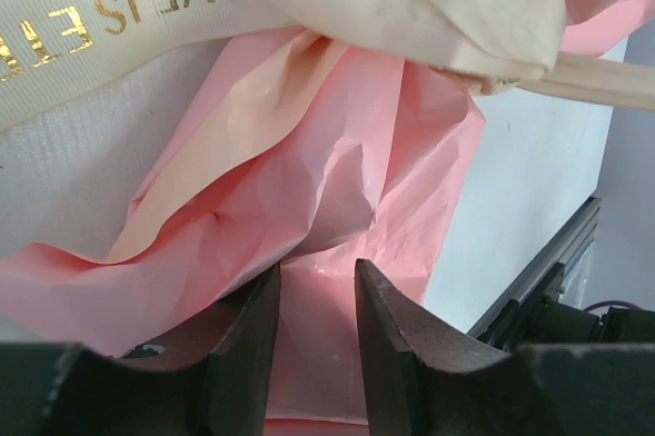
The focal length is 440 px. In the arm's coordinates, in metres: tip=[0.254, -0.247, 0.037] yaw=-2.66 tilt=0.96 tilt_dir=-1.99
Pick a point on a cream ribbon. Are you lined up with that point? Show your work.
Cream ribbon: at (96, 22)
Spot straight below the gripper: (250, 251)
Error right in the image ≈ -0.046 m
Error up in the image ≈ 0.078 m
Image right, in the arm's axes = (cos(yaw), sin(yaw)) = (cos(-2.66), sin(-2.66)) = (-0.886, -0.463)
Image up, in the arm's axes = (-sin(yaw), cos(yaw)) = (0.463, -0.886)
Move = error right * image right + error up * image up = -0.046 * (-0.886, -0.463) + 0.078 * (0.463, -0.886) = (0.077, -0.048) m
Goal = tip + move = (0.254, -0.247) + (0.077, -0.048) = (0.331, -0.295) m
Distance to move = sqrt(0.077^2 + (-0.048)^2) = 0.091 m
Lined up (within 0.02 m)? 0.091 >= 0.02, so no
